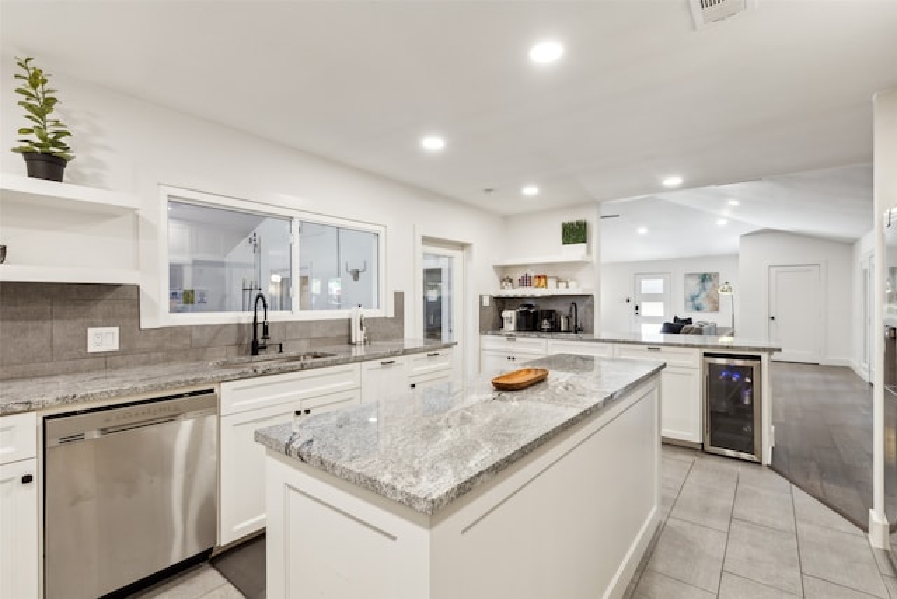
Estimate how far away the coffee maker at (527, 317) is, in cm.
509.0
